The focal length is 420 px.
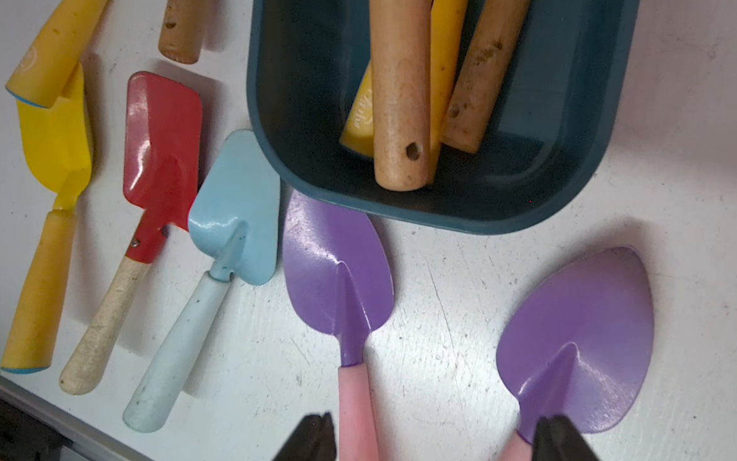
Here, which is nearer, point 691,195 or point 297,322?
point 691,195

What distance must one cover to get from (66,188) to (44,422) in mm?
186

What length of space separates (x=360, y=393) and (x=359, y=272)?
0.07 m

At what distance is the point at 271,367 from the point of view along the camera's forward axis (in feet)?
1.01

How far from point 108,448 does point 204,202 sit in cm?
20.9

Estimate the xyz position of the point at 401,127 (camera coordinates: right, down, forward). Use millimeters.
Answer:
(15, -42, 184)

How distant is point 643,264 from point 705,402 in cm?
7.1

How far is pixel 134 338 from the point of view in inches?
14.05

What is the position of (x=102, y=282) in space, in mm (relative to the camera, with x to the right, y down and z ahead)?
(-194, 34, 364)

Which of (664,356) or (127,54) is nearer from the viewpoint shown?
(664,356)

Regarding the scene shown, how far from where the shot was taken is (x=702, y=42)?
0.578 ft

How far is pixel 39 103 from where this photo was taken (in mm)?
325

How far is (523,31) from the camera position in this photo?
208mm

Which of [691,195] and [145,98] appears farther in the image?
[145,98]

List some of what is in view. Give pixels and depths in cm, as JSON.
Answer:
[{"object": "lime shovel", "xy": [400, 71], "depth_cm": 17.7}]

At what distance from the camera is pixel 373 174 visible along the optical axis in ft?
0.75

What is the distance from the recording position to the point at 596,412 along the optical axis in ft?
0.71

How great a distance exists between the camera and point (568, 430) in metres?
0.08
